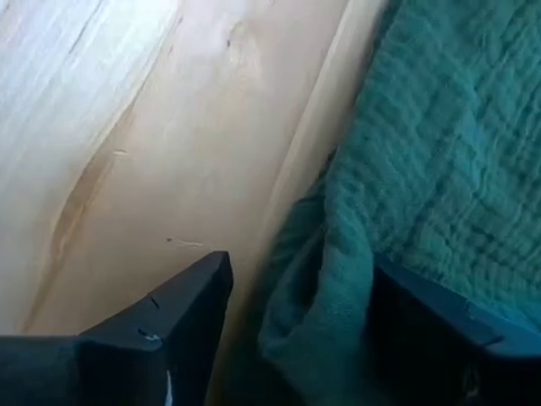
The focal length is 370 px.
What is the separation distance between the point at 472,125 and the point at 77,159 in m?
0.121

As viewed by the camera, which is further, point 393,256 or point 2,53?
point 393,256

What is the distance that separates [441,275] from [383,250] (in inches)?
0.96

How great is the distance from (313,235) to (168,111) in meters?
0.052

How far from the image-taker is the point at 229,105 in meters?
0.100

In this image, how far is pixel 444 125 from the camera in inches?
4.70

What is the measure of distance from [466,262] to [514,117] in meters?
0.055

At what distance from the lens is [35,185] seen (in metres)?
0.081

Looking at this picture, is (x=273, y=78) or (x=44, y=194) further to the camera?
(x=273, y=78)

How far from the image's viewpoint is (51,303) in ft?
0.273

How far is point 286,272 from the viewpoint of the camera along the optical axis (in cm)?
10.1

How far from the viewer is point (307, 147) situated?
112 mm

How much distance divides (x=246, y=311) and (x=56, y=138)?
6.7 cm

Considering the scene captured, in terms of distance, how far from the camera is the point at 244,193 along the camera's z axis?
0.332ft

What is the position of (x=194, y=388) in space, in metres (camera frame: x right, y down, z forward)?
(-0.016, 0.038, 0.073)

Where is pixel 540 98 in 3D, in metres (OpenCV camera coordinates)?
(0.097, -0.038, 0.136)

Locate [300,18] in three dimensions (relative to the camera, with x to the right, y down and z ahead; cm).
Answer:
(0.9, -5.6, 11.2)

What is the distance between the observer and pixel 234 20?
0.333ft

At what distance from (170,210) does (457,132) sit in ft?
0.307

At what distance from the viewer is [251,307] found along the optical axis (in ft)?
0.342
